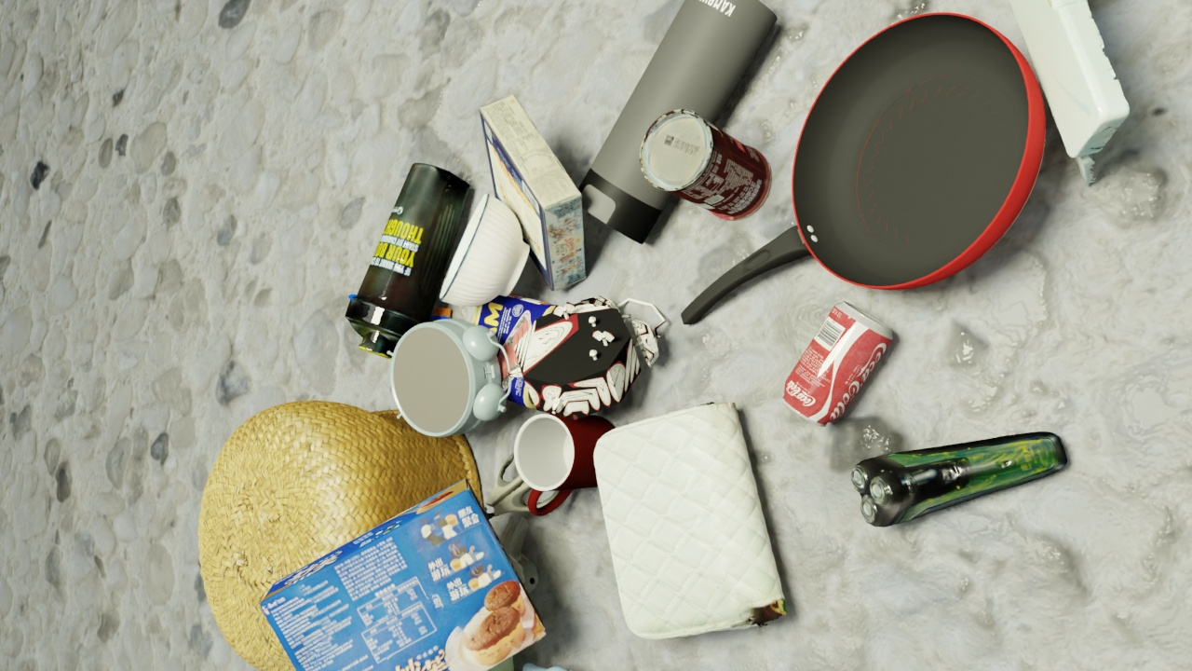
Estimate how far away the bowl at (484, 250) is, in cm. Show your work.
Opposite edges: (502, 202), (457, 307)
Actual size: about 11.6 cm
Size in pixels = sqrt((502 - 457)^2 + (307 - 202)^2) = 114 px
Focal length: about 850 px
Distance from the camera = focal length * actual size / size in pixels = 850 * 11.6 / 114 = 86.5 cm
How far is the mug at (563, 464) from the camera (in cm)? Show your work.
Opposite edges: (545, 413), (545, 515)
Actual size: about 10.0 cm
Size in pixels = 515 - 413 = 102 px
Distance from the camera = focal length * actual size / size in pixels = 850 * 10.0 / 102 = 83.3 cm
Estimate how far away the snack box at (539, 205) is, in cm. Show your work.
Opposite edges: (486, 105), (586, 276)
Actual size: about 20.0 cm
Size in pixels = sqrt((586 - 486)^2 + (276 - 105)^2) = 198 px
Distance from the camera = focal length * actual size / size in pixels = 850 * 20.0 / 198 = 85.9 cm
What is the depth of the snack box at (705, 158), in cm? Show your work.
Opposite edges: (644, 136), (766, 197)
Actual size: about 12.1 cm
Size in pixels = sqrt((766 - 644)^2 + (197 - 136)^2) = 136 px
Distance from the camera = focal length * actual size / size in pixels = 850 * 12.1 / 136 = 75.6 cm
